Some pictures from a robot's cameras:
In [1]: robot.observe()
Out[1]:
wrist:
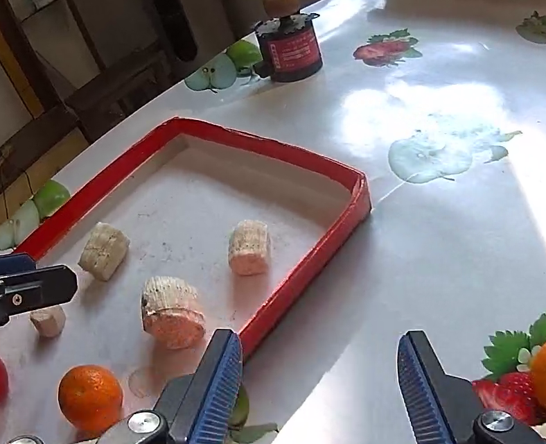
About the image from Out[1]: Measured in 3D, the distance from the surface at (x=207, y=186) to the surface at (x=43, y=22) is 1895 millimeters.
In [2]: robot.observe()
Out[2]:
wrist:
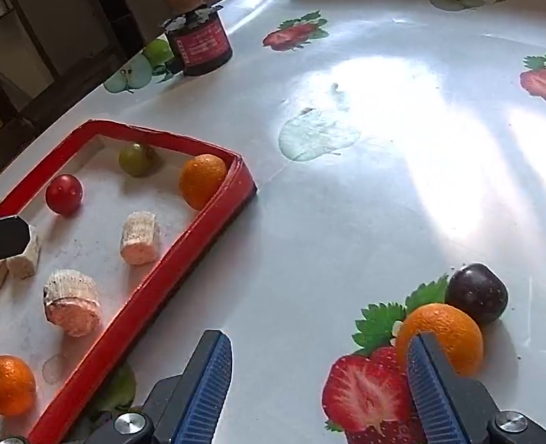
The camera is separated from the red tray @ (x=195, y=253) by 235 millimeters.
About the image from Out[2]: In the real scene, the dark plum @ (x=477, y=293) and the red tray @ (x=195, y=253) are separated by 148 millimeters, point to point.
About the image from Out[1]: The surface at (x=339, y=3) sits 519 millimeters from the camera.
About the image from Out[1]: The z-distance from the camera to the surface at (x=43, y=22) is 1631 millimeters.
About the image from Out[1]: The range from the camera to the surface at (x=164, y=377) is 219 millimeters.
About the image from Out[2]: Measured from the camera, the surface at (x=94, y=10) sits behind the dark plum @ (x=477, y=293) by 1618 millimeters.
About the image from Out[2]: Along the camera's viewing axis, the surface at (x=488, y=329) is 169 millimeters out.
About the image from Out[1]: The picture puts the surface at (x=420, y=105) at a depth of 326 millimeters.
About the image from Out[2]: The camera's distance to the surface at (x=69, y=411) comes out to 184 millimeters.
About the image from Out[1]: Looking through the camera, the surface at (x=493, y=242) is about 219 millimeters away.
